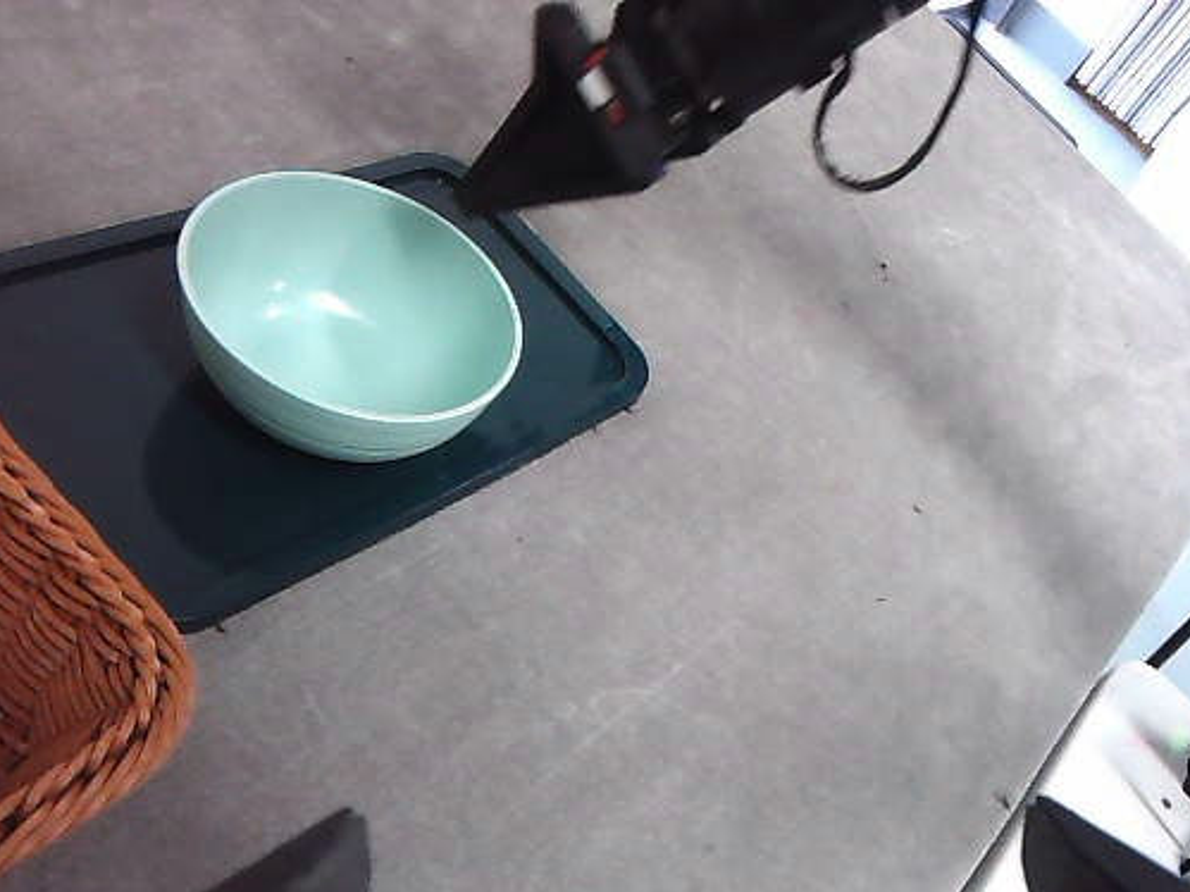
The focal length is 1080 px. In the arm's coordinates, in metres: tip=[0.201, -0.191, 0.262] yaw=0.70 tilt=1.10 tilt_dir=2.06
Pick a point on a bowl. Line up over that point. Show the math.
Bowl: pixel (356, 327)
Spot straight below the gripper: below the image
Offset right in the image ≈ -0.069 m
Offset up in the image ≈ 0.320 m
Image right, in the arm's axes = (cos(yaw), sin(yaw)) = (cos(0.70), sin(0.70)) = (0.765, 0.644)
Image up, in the arm's axes = (-sin(yaw), cos(yaw)) = (-0.644, 0.765)
Move = offset right × image right + offset up × image up = -0.069 × (0.765, 0.644) + 0.320 × (-0.644, 0.765) = (-0.259, 0.200) m
Target = tip + move = (0.201, -0.191) + (-0.259, 0.200) = (-0.058, 0.009) m
Distance to move = √((-0.259)² + 0.200²) = 0.327 m
Lined up to begin with (within 0.02 m)? 0.327 ≥ 0.02, so no
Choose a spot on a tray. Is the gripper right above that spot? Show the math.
Tray: pixel (65, 332)
Spot straight below the gripper: below the image
Offset right in the image ≈ -0.164 m
Offset up in the image ≈ 0.269 m
Image right, in the arm's axes = (cos(yaw), sin(yaw)) = (cos(0.70), sin(0.70)) = (0.765, 0.644)
Image up, in the arm's axes = (-sin(yaw), cos(yaw)) = (-0.644, 0.765)
Move = offset right × image right + offset up × image up = -0.164 × (0.765, 0.644) + 0.269 × (-0.644, 0.765) = (-0.299, 0.100) m
Target = tip + move = (0.201, -0.191) + (-0.299, 0.100) = (-0.098, -0.091) m
Distance to move = √((-0.299)² + 0.100²) = 0.315 m
Lined up (within 0.02 m)? 0.315 ≥ 0.02, so no
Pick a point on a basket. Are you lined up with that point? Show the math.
Basket: pixel (53, 666)
Spot straight below the gripper: below the image
Offset right in the image ≈ -0.114 m
Offset up in the image ≈ 0.119 m
Image right, in the arm's axes = (cos(yaw), sin(yaw)) = (cos(0.70), sin(0.70)) = (0.765, 0.644)
Image up, in the arm's axes = (-sin(yaw), cos(yaw)) = (-0.644, 0.765)
Move = offset right × image right + offset up × image up = -0.114 × (0.765, 0.644) + 0.119 × (-0.644, 0.765) = (-0.164, 0.018) m
Target = tip + move = (0.201, -0.191) + (-0.164, 0.018) = (0.037, -0.173) m
Distance to move = √((-0.164)² + 0.018²) = 0.165 m
Lined up (within 0.02 m)? 0.165 ≥ 0.02, so no
